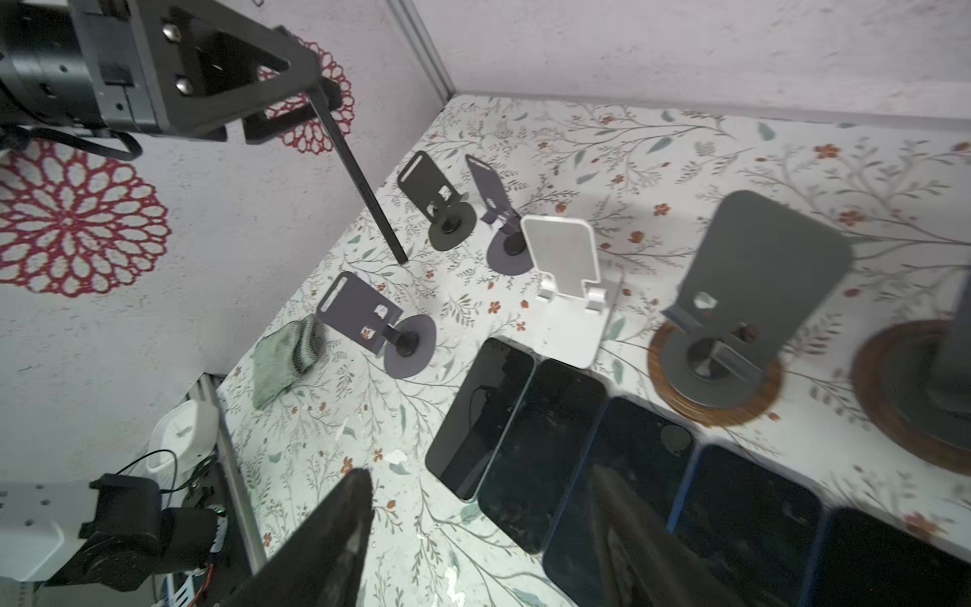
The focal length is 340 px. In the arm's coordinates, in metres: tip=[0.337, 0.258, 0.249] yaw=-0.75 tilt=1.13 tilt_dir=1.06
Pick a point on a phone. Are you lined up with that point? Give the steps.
Phone: at (487, 399)
Going straight down, the gripper lands at: (612, 523)
Gap right in the image ≈ -0.100 m
Gap up in the image ≈ 0.106 m
Image right, in the arm's axes = (cos(yaw), sin(yaw)) = (cos(-0.75), sin(-0.75)) = (0.732, -0.682)
Image up, in the arm's axes = (-sin(yaw), cos(yaw)) = (0.682, 0.732)
Move = gap right × image right + gap up × image up = -0.100 × (0.732, -0.682) + 0.106 × (0.682, 0.732) = (-0.001, 0.146) m
New position = tip + move = (0.337, 0.258) + (-0.001, 0.146) = (0.336, 0.404) m
Length of the move = √((-0.001)² + 0.146²) = 0.146 m
Lined up (within 0.02 m)? 0.146 ≥ 0.02, so no
